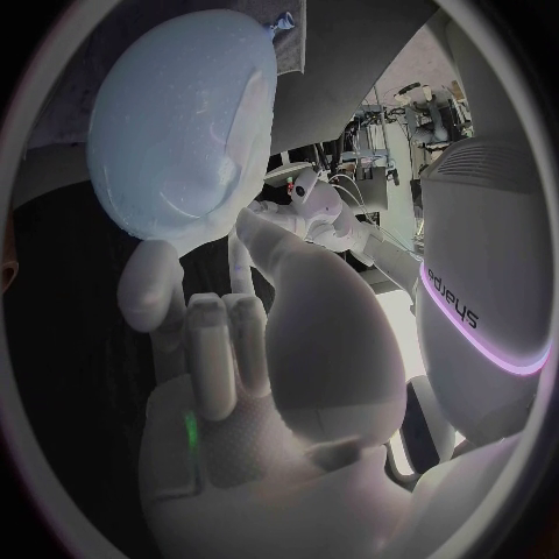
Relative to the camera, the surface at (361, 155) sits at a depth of 101.3 cm.
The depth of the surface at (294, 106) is 28.1 cm.
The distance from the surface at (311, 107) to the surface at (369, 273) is 296.2 cm.
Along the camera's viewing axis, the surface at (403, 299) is 195.2 cm out.
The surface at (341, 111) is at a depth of 30.8 cm.
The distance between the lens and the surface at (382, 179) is 109.7 cm.
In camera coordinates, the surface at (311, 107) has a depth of 29.2 cm.
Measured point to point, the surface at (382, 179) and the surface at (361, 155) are 28.4 cm apart.
